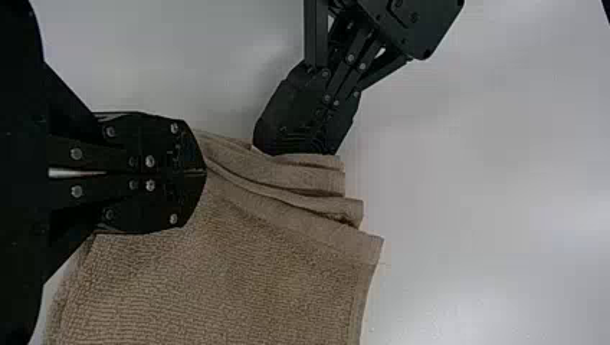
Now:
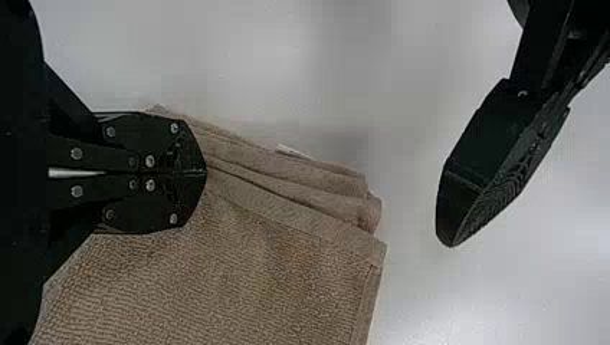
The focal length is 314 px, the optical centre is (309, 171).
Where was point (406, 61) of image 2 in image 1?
hidden
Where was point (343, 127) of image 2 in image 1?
hidden
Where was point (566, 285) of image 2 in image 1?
[540, 249]
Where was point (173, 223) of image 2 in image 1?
on the gripper
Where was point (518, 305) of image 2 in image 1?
[497, 269]
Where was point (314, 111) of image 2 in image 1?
hidden
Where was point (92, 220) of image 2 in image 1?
on the gripper
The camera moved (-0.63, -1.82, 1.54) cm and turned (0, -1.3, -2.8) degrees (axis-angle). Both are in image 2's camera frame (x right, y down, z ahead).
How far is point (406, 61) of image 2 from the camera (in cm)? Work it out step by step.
Same point in image 1: hidden, so can't triangulate
Depth by eye: about 27.2 cm
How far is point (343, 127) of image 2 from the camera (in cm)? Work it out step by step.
Same point in image 1: hidden, so can't triangulate
Depth by eye: about 24.8 cm
